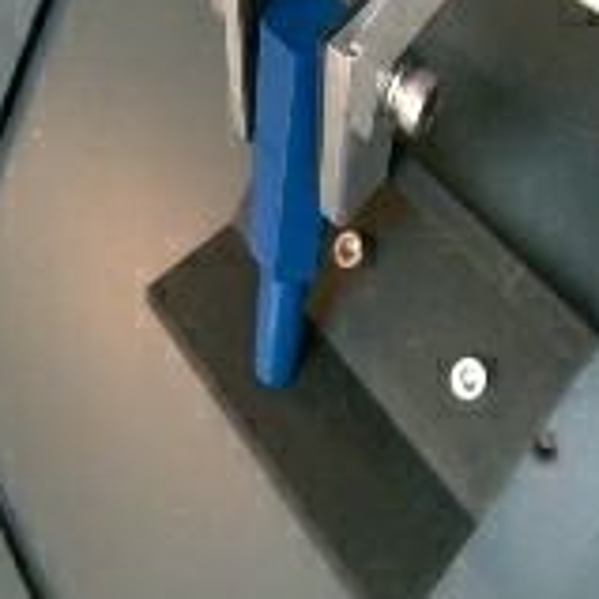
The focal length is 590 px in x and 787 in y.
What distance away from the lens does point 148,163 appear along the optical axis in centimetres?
25.9

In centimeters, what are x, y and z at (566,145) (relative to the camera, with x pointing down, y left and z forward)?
(-3.5, -8.1, 18.0)

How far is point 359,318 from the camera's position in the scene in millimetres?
204

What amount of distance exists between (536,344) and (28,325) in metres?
0.242

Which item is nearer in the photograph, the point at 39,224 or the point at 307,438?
the point at 307,438

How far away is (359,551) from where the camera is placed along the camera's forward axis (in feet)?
0.578

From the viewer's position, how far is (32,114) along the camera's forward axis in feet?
0.976

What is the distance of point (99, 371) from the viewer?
0.894 ft

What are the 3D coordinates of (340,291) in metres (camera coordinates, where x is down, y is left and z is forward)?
(-0.002, -0.014, 0.208)

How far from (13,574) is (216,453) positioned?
0.131m

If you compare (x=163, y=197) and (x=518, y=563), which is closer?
(x=518, y=563)

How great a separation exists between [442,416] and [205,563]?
112 mm

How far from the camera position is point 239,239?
22.7cm

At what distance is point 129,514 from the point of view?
26.3cm

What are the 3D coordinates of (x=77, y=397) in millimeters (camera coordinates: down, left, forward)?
(35, 107, 279)

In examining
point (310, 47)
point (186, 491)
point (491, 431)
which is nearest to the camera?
point (310, 47)

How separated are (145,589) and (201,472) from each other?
0.170 ft

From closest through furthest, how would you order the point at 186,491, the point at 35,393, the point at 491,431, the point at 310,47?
the point at 310,47 → the point at 491,431 → the point at 186,491 → the point at 35,393

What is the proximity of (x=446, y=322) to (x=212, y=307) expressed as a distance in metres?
0.081

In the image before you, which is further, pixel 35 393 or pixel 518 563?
pixel 35 393

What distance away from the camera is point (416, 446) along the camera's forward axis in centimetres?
19.5

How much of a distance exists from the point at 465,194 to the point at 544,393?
53 mm

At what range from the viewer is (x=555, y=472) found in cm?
18.2
